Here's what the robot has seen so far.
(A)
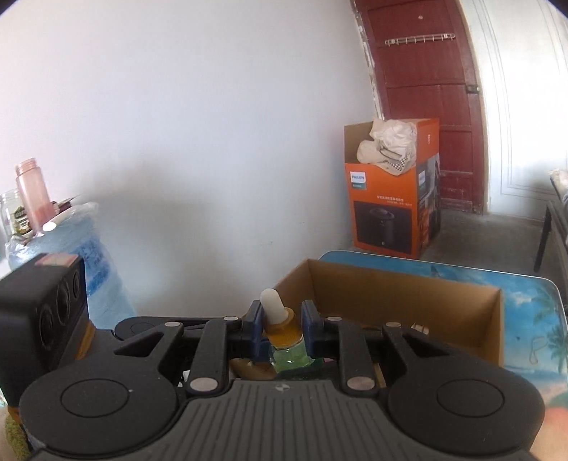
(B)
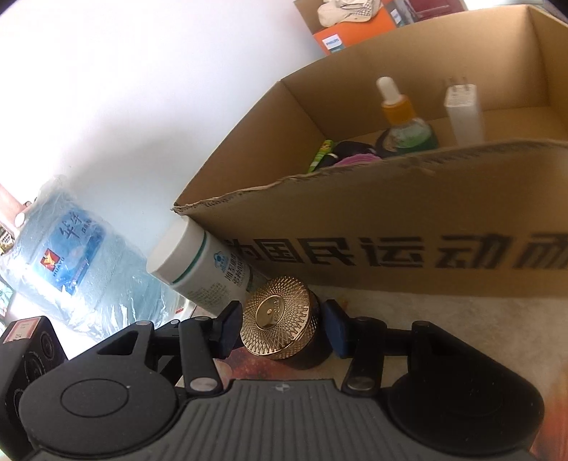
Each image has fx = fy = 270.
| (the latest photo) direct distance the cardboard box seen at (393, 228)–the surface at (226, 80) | 98 cm |
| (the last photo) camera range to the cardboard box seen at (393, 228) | 10 cm |
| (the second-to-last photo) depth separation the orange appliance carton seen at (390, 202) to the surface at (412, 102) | 34 cm |
